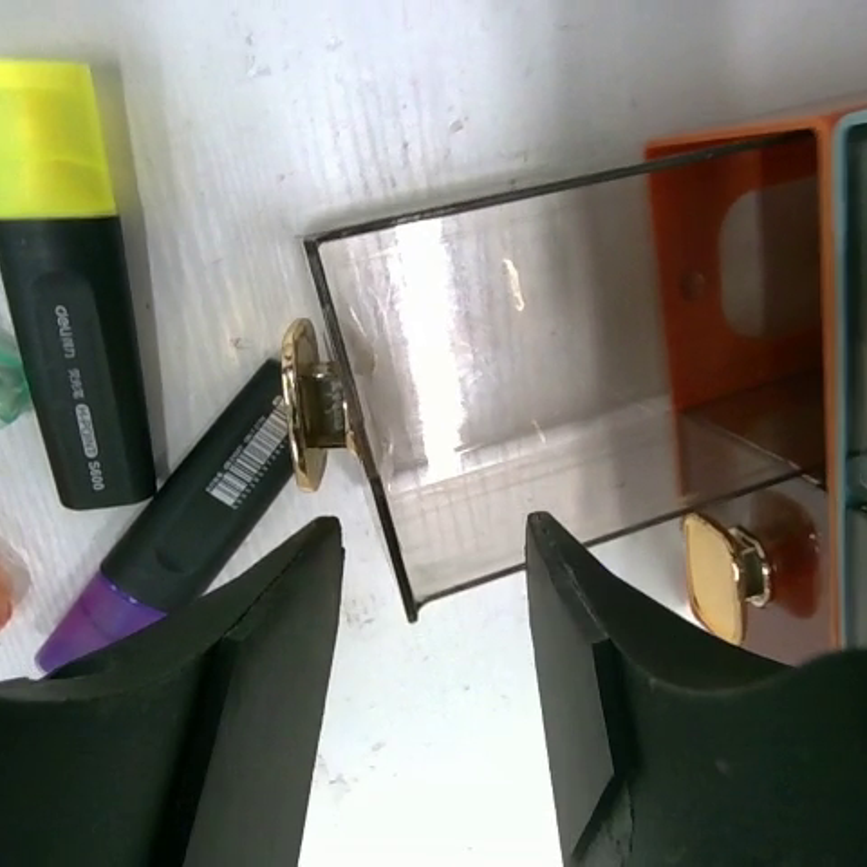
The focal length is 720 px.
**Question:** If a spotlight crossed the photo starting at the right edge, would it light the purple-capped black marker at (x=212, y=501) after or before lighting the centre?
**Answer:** After.

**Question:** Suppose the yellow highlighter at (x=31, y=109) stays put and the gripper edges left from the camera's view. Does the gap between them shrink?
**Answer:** Yes.

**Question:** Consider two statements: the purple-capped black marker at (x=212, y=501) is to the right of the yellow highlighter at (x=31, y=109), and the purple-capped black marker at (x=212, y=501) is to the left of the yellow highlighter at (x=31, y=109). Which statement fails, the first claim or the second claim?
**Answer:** The second claim.

